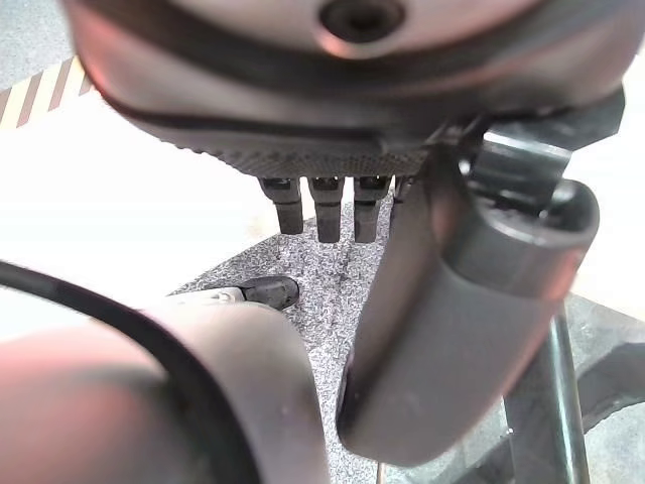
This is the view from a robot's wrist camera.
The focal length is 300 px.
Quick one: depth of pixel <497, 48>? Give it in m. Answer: Around 0.045 meters
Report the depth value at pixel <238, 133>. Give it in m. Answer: Around 0.060 meters
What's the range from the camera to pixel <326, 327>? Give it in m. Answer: Around 0.623 meters
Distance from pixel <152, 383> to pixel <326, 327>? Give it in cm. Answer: Around 57.4 centimeters
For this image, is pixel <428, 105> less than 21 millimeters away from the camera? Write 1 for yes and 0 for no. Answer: 0
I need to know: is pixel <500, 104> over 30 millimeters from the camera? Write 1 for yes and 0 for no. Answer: 1
